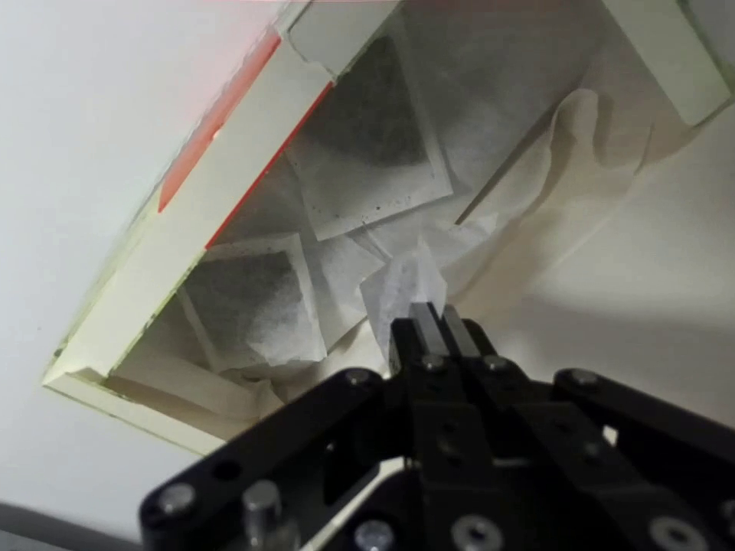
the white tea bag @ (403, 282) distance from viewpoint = 18 cm
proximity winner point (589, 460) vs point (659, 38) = point (589, 460)
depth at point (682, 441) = 11 cm
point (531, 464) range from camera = 10 cm
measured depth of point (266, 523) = 9 cm
